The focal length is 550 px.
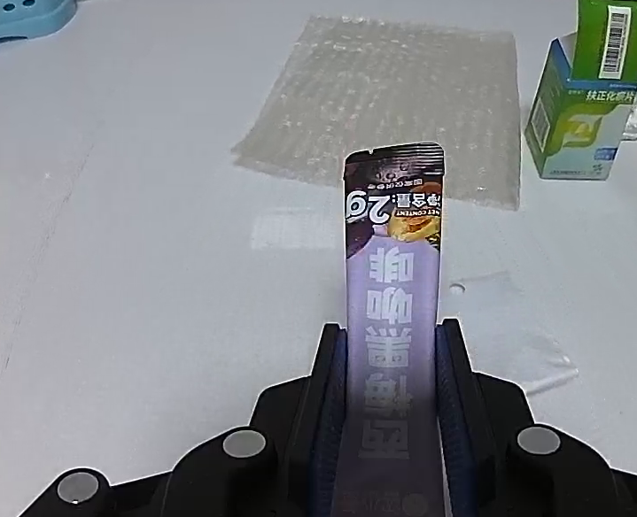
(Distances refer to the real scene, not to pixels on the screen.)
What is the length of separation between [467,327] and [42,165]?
0.286 m

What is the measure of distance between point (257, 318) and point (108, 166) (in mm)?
157

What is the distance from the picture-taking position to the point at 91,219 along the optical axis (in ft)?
0.975

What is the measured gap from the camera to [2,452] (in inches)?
7.98

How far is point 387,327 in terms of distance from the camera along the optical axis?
0.396 ft

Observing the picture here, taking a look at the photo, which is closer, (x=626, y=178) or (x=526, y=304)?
(x=526, y=304)

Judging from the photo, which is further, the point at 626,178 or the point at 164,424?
the point at 626,178

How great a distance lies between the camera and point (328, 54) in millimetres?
409

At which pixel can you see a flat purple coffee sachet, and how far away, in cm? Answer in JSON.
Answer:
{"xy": [393, 305], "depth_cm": 12.2}

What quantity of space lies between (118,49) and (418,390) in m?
0.438

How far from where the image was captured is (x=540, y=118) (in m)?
0.304

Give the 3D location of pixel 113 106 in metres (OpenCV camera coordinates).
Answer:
(-0.155, -0.109, 0.375)

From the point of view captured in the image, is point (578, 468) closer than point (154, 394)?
Yes

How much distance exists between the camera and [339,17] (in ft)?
1.505

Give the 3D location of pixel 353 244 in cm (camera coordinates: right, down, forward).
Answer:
(0.8, -0.3, 13.0)

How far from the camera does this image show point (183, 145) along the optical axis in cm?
33.8

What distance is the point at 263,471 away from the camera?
78 mm

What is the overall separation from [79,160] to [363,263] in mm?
275
